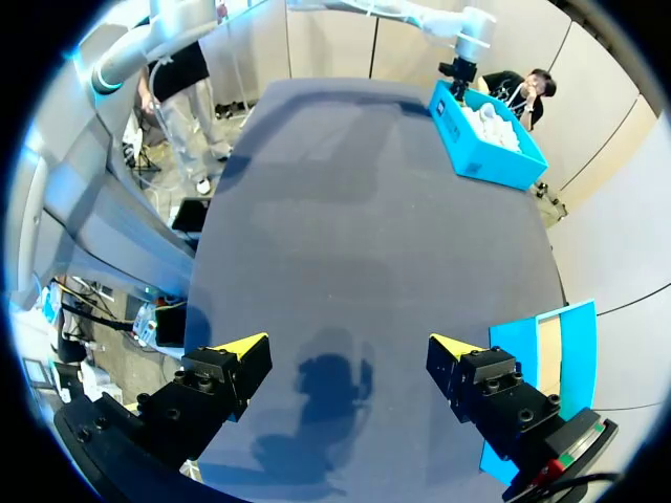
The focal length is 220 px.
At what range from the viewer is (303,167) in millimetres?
510

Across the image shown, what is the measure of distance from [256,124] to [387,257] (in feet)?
1.958

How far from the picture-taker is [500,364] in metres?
0.064

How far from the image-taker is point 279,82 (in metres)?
0.708

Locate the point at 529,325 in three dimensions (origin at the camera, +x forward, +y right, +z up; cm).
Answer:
(38.8, 44.0, -16.5)

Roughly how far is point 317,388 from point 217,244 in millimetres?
360

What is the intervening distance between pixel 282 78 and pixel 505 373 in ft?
7.911

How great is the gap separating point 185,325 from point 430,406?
1002 millimetres

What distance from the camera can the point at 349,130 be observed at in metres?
0.574

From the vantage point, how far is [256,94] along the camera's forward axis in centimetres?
167.3

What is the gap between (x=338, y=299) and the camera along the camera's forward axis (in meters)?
0.402

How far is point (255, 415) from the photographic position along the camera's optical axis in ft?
1.011

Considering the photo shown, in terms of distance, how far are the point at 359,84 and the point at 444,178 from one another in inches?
22.73

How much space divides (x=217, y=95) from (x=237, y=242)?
2350 mm

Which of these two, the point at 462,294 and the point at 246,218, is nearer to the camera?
the point at 462,294

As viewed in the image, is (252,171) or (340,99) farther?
(340,99)

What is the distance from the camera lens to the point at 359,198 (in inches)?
19.02

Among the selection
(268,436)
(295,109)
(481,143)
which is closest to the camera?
(268,436)

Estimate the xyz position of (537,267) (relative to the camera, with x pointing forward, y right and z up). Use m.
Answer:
(0.451, 0.523, -0.028)

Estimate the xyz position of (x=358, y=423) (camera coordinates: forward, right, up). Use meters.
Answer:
(0.318, 0.015, -0.301)

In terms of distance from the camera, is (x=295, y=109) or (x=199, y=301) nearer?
(x=199, y=301)

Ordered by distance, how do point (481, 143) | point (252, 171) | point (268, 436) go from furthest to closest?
1. point (252, 171)
2. point (481, 143)
3. point (268, 436)

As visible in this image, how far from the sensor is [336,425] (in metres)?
0.314
